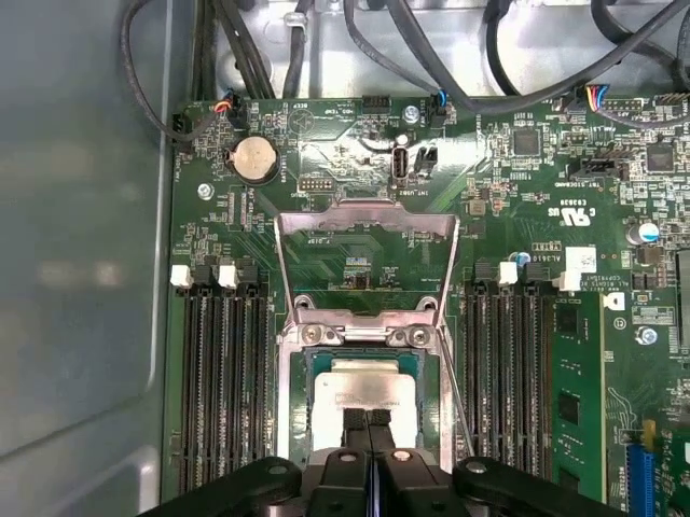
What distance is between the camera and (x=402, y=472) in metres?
0.103

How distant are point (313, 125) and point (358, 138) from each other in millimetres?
22

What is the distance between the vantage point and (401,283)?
18.9 cm

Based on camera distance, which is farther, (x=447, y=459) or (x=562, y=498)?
(x=447, y=459)

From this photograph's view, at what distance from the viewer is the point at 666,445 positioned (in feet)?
0.528

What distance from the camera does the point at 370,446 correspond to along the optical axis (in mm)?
125

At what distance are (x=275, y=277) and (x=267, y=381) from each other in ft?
0.152

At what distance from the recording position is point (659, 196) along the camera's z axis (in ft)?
0.610

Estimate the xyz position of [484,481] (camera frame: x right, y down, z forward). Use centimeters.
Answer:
(3.3, 5.0, 9.7)

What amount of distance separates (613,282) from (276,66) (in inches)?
7.50

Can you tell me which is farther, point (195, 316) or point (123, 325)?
point (195, 316)

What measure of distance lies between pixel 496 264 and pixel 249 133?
0.127m

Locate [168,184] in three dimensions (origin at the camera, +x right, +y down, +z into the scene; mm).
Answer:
(-80, -36, 197)

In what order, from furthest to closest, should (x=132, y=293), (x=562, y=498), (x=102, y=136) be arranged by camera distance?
(x=132, y=293)
(x=102, y=136)
(x=562, y=498)

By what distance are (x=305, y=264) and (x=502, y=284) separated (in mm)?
85

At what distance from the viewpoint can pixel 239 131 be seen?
199 mm

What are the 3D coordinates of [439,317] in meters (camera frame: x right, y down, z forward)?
(0.041, 0.023, 0.181)

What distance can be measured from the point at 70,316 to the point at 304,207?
0.316 ft

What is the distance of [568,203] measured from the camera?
0.188 m

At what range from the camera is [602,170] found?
184 mm

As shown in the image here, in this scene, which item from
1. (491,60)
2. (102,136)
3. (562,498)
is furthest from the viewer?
(491,60)

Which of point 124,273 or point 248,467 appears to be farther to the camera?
point 124,273

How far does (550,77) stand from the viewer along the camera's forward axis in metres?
0.206
